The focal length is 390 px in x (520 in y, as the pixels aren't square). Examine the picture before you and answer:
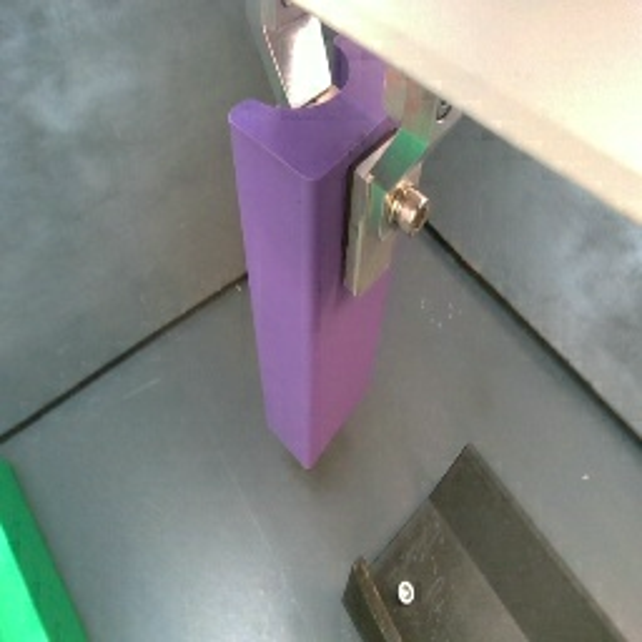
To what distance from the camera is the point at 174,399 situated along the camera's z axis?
1.007 feet

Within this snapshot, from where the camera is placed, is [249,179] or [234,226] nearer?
[249,179]

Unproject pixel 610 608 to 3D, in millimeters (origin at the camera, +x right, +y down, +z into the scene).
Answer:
(186, 133, 244)

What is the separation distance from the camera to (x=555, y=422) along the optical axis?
300 mm

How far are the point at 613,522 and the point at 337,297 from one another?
0.245 m

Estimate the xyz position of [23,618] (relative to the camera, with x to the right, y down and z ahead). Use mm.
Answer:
(-145, 111, 195)

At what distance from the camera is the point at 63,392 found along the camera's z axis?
300 millimetres

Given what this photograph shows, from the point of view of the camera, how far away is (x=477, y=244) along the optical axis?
361 millimetres

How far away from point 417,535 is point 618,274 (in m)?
0.216

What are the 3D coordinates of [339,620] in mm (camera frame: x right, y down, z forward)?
(16, 137, 240)

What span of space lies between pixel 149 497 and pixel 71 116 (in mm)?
216

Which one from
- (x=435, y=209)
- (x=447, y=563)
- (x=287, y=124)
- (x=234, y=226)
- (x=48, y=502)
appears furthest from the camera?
(x=435, y=209)

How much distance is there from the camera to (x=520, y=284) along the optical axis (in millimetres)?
338

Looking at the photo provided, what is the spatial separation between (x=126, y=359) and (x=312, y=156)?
258mm

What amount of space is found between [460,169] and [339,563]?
0.937ft

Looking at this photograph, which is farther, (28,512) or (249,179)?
(28,512)

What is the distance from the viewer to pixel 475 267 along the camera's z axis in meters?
0.361

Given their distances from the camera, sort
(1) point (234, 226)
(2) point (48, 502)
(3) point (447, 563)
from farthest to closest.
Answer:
(1) point (234, 226), (2) point (48, 502), (3) point (447, 563)

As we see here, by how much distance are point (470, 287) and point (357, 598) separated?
242 millimetres

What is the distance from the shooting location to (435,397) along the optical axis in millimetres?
310

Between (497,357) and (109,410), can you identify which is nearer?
(109,410)

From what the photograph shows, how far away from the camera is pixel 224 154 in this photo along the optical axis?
339 millimetres

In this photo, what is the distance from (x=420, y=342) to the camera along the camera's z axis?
1.095ft
